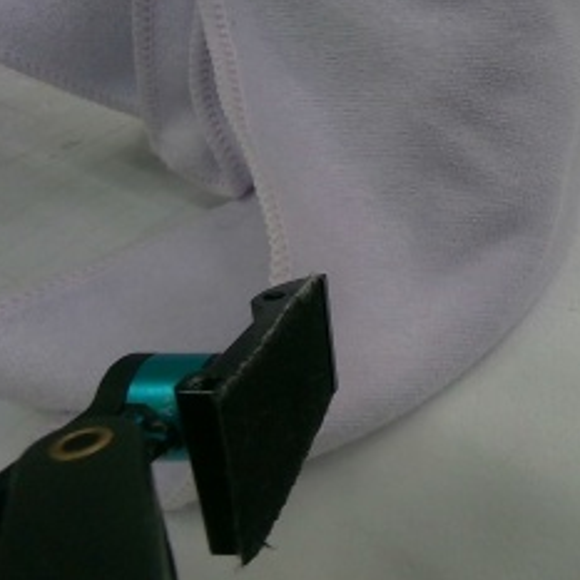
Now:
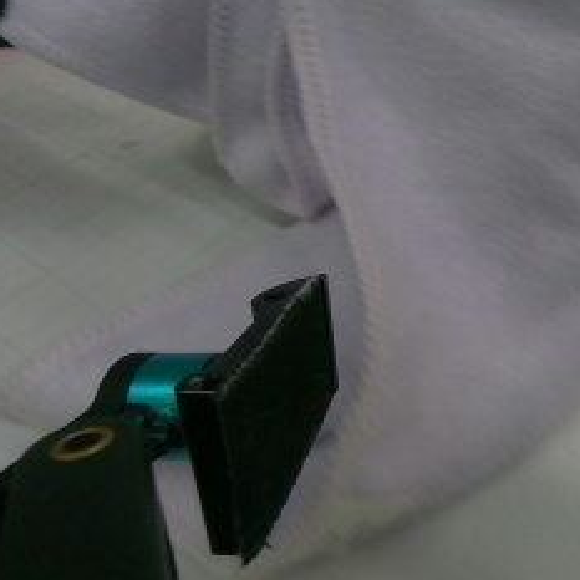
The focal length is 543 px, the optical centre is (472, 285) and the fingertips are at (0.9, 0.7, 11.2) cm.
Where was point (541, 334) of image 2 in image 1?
[447, 286]
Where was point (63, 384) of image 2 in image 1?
out of view
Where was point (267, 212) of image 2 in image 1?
[196, 197]
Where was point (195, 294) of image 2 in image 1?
[127, 268]
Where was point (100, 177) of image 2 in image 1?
[38, 174]
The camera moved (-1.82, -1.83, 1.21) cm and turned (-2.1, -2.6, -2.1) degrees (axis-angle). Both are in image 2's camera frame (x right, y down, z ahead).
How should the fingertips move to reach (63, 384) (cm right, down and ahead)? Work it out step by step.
Match in image 1: out of view, so can't triangulate
Estimated depth ≈ 16.2 cm
Right of the camera = (x − centre x) × depth ÷ focal length = (63 − 472) × 16.2 ÷ 543 = -12.2 cm
Down from the camera = (y − centre y) × depth ÷ focal length = (384 − 285) × 16.2 ÷ 543 = 3.0 cm
Offset = (right, down, depth) − fingertips = (-12.2, 3.0, 16.2) − (0.9, 0.7, 11.2) = (-13.1, 2.3, 5.0) cm
Would the fingertips close on that exact spot? no
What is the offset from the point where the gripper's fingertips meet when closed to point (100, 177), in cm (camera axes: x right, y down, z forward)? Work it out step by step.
Match in image 1: (38, 174)
Lens distortion: small
With the camera's turn undone = (38, 174) rotated by (2.1, 2.6, 2.1) degrees = (78, 142)
Disparity in y = 142 − 177 = -35 px
Pixels from centre = 142 − 285 = -143 px
Depth = (focal length × move down − pixels from centre × move ahead) ÷ disparity = (543 × (-1.83) − (-143) × 1.21) ÷ (-35) = (-993.69 − (-173.03)) ÷ (-35) = -820.66 ÷ (-35) = 23.4 cm
Right of the camera = (x − centre x) × depth ÷ focal length = (100 − 472) × 23.4 ÷ 543 = -16.0 cm
Down from the camera = (y − centre y) × depth ÷ focal length = (177 − 285) × 23.4 ÷ 543 = -4.7 cm
Offset = (right, down, depth) − fingertips = (-16.0, -4.7, 23.4) − (0.9, 0.7, 11.2) = (-16.9, -5.4, 12.2) cm
Would the fingertips close on that exact spot? no
